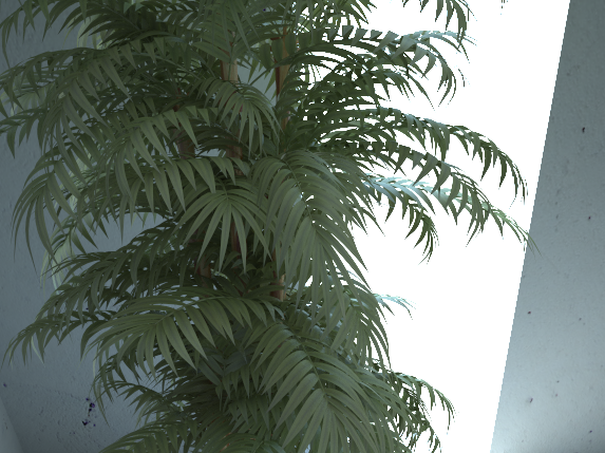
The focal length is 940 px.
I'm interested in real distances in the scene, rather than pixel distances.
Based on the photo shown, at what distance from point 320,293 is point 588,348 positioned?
6.34ft

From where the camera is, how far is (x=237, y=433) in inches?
59.2

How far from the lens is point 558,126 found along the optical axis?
8.32 feet

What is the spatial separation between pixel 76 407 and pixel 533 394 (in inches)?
64.4

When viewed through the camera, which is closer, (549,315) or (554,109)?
(554,109)

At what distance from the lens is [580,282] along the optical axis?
2.91 m

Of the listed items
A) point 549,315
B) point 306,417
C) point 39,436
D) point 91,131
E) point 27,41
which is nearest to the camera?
point 306,417

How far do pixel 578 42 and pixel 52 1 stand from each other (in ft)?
4.46

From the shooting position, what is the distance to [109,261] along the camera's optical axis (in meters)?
1.58

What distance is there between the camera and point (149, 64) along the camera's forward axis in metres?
1.61

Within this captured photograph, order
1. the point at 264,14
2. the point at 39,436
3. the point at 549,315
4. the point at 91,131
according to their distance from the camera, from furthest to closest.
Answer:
the point at 39,436, the point at 549,315, the point at 264,14, the point at 91,131

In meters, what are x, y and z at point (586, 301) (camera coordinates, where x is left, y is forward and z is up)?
(-0.89, 2.97, -0.24)

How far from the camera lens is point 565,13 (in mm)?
2342

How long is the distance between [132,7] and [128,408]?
6.65ft

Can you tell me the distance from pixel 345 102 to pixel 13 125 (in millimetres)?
572

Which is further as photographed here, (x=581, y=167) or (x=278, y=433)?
(x=581, y=167)

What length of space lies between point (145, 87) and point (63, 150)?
0.91ft

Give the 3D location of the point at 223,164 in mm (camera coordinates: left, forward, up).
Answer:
(115, 1364, 90)

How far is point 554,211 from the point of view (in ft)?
8.95

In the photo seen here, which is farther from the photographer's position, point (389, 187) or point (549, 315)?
point (549, 315)

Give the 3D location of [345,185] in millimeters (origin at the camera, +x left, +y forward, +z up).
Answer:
(-64, 1401, 61)

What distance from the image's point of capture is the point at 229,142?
157cm

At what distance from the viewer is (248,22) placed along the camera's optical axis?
1.49m
